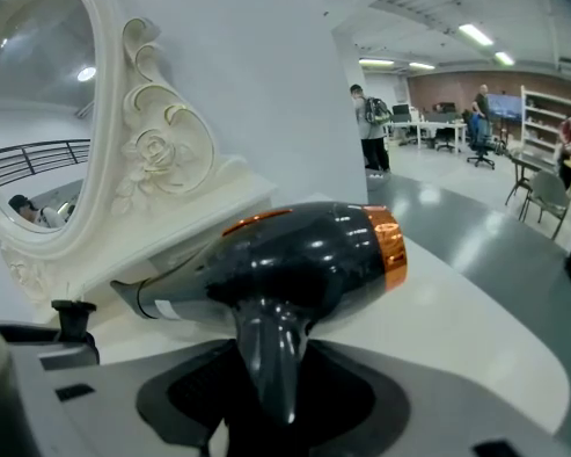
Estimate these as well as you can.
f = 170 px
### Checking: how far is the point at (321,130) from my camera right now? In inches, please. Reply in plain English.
The point at (321,130) appears at a camera distance of 13.5 in.

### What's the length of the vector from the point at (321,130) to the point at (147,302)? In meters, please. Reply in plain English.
The straight-line distance between the point at (321,130) and the point at (147,302) is 0.398 m.

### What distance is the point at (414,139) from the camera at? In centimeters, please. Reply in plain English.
Seen from the camera, the point at (414,139) lies at a depth of 362.1 cm.

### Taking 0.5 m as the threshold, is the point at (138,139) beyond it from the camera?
No

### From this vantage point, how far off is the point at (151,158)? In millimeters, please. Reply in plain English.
The point at (151,158) has a depth from the camera of 213 mm.

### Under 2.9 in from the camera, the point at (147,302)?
No

